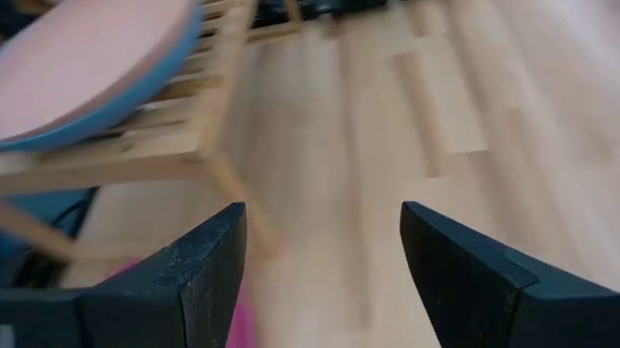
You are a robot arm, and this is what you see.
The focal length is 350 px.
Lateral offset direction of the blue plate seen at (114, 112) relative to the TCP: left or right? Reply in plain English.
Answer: Measured against the claw, the blue plate seen at (114, 112) lies left.
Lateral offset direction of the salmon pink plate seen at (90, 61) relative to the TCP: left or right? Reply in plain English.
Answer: Measured against the claw, the salmon pink plate seen at (90, 61) lies left.
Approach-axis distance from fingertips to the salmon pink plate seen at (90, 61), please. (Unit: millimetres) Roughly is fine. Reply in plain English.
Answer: Along where the gripper points, the separation between its tips and the salmon pink plate seen at (90, 61) is 167 mm.
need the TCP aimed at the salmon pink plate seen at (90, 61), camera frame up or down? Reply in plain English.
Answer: In my own camera frame, to point at the salmon pink plate seen at (90, 61) I have to go up.
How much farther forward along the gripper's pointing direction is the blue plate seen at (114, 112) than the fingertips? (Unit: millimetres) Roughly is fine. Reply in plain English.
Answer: The gripper's remaining advance to be level with the blue plate seen at (114, 112) is 117 mm.
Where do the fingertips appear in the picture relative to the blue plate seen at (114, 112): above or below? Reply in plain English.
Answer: In the picture, the fingertips are below the blue plate seen at (114, 112).
